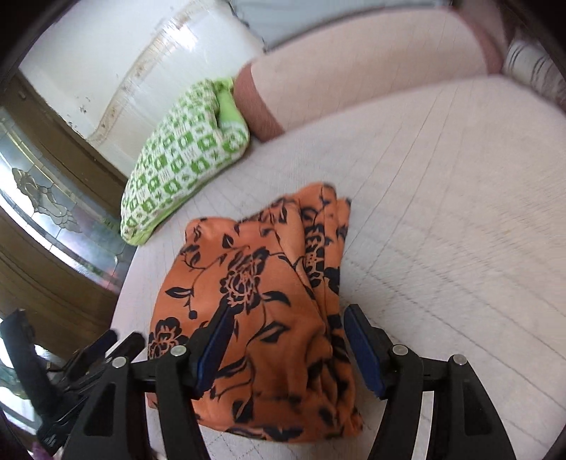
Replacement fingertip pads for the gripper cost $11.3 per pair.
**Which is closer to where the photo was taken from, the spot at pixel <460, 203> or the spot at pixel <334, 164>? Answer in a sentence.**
Of the spot at pixel <460, 203> and the spot at pixel <334, 164>, the lower depth value goes to the spot at pixel <460, 203>.

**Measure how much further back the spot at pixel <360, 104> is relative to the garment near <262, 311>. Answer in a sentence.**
The front-to-back separation from the garment near <262, 311> back to the spot at pixel <360, 104> is 24.5 centimeters.

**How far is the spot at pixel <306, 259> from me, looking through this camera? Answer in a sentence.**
Looking through the camera, the spot at pixel <306, 259> is about 17.4 centimeters away.

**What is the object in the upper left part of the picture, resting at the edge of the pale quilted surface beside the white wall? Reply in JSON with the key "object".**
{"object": "green and white patterned pillow"}

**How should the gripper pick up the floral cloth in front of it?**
Pinch a raised fold of the cloth between the fingers and lift slowly, without catching the bedding underneath.

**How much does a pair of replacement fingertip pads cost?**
A pair of replacement fingertip pads costs $11.3.

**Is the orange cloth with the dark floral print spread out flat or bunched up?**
Bunched up

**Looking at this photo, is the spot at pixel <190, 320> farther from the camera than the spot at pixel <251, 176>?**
nope

